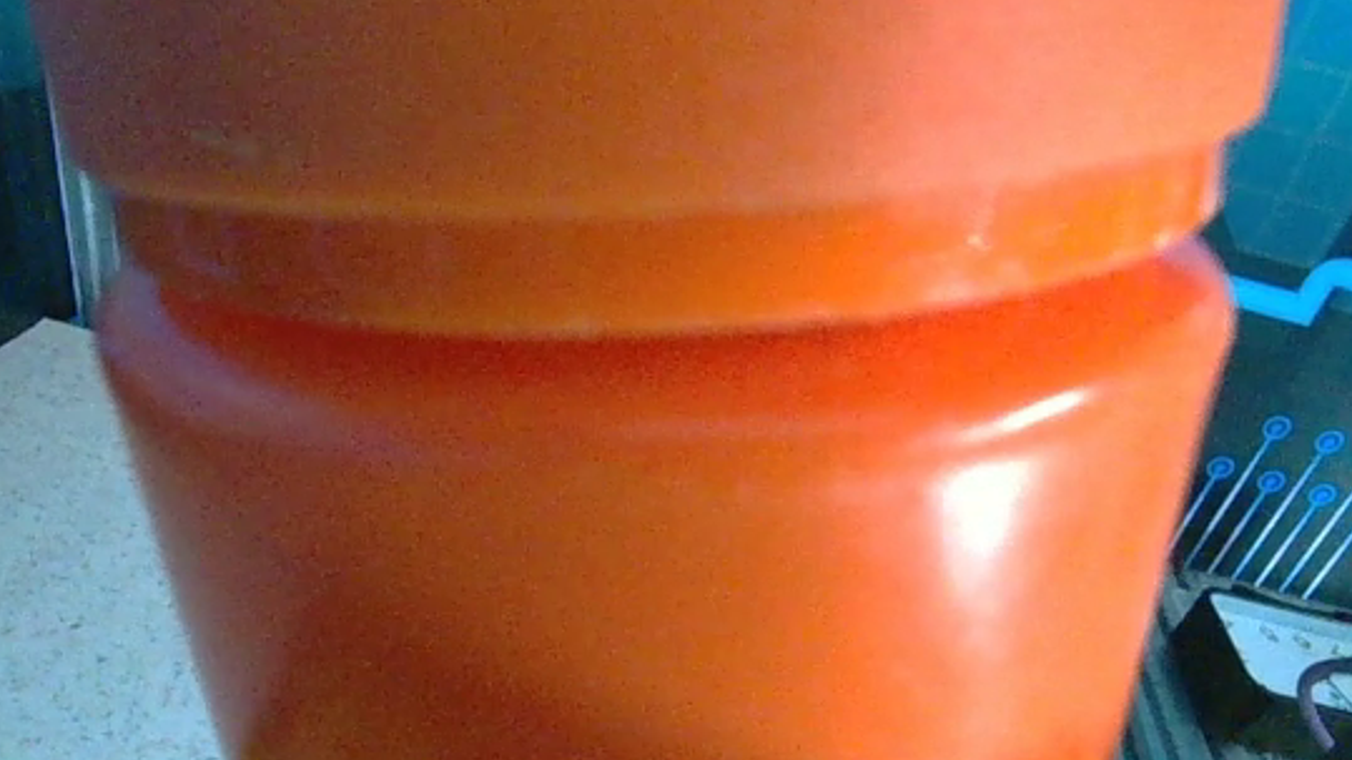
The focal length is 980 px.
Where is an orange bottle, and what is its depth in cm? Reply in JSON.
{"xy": [665, 334], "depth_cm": 4.3}
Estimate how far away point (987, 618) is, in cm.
4.5
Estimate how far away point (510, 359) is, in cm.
4.3
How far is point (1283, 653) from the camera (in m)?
0.592
